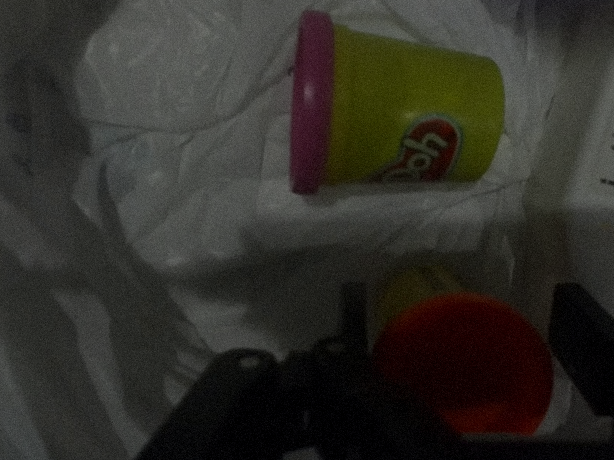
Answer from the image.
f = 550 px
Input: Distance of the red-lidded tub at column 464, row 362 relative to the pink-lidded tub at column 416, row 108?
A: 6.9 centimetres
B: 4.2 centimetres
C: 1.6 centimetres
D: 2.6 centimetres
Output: A
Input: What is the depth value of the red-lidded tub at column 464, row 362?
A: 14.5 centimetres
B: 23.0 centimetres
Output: A
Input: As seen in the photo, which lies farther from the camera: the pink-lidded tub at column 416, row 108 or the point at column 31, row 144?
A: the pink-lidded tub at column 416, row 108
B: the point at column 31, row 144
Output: B
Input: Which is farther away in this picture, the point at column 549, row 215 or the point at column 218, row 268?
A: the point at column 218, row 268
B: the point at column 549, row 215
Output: A
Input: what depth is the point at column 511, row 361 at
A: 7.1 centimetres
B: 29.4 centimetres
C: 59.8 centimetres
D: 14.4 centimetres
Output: D
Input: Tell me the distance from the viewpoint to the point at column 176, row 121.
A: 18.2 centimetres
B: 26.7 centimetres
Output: A
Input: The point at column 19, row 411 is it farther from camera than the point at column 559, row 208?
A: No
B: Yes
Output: A
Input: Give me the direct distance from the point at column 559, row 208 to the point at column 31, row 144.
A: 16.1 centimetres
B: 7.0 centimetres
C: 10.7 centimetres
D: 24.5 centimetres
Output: A
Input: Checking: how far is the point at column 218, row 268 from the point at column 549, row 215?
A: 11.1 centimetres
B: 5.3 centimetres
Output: A
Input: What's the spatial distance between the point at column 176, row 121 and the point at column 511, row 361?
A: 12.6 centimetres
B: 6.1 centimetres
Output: A
